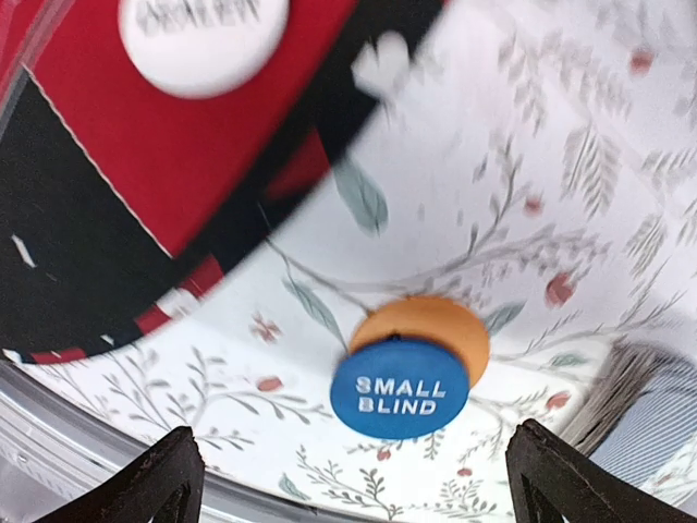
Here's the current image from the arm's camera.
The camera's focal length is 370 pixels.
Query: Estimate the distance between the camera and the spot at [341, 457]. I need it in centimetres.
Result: Close to 14.7 cm.
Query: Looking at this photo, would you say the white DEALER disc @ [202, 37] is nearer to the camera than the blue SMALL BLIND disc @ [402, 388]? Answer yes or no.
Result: yes
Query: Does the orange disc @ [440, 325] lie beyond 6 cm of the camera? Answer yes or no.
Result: yes
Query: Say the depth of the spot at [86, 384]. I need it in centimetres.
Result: The depth is 14.0 cm.
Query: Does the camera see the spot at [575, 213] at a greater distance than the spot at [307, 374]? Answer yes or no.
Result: no
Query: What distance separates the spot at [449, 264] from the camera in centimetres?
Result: Maybe 10.7 cm.
